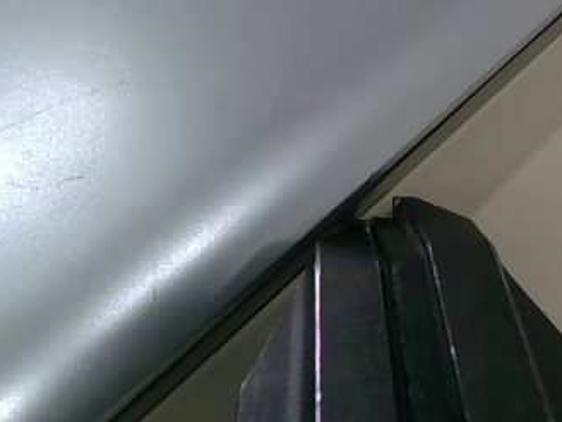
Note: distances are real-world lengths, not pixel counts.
Straight-line distance, the spot at column 259, row 141 to the spot at column 57, row 54: 3.3 centimeters.
A straight line from the spot at column 550, row 138 to the spot at column 29, row 359 would be 8.0 centimeters long.
Looking through the camera, the spot at column 550, row 138 is about 10.2 centimeters away.
The camera sees the spot at column 310, row 35 at a depth of 9.7 centimeters.
In camera coordinates, the spot at column 259, row 141 has a depth of 9.2 centimeters.
